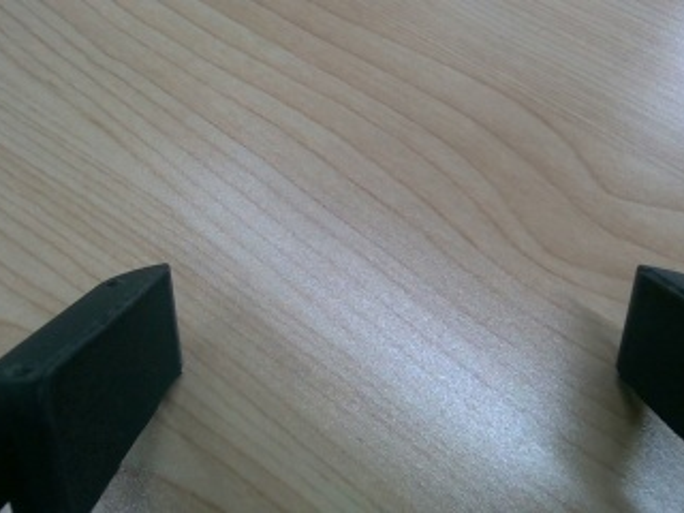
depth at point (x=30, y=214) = 4.6 inches.
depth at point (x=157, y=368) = 3.1 inches.
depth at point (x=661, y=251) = 4.2 inches.
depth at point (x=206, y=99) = 5.2 inches.
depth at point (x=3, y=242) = 4.5 inches.
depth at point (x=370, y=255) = 4.3 inches.
